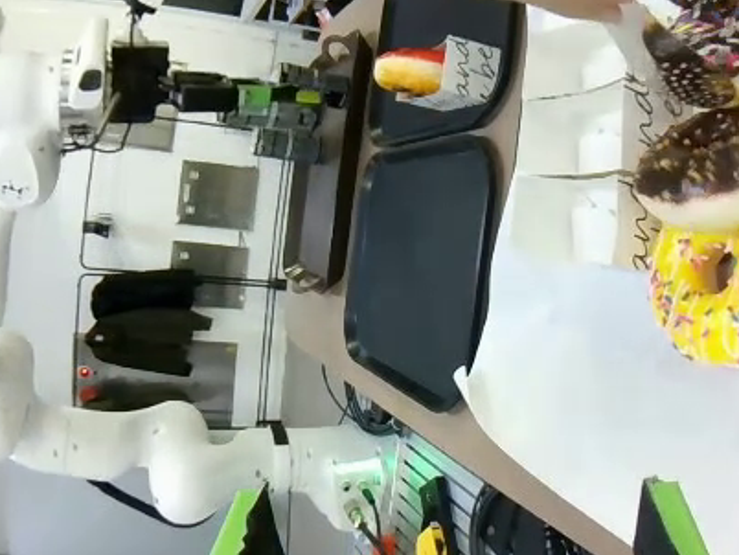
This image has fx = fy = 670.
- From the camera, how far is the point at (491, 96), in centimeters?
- Roughly 58.1 centimeters.
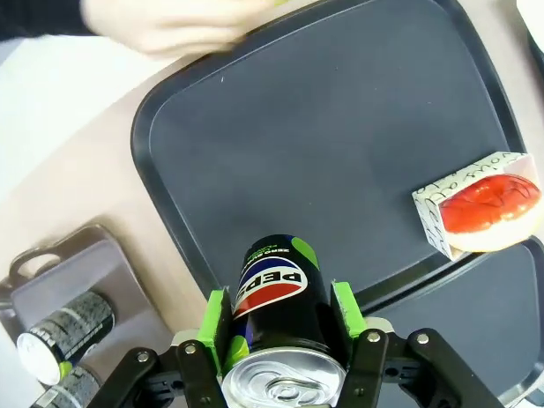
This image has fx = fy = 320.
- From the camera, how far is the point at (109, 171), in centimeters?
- Roughly 28.6 centimeters.
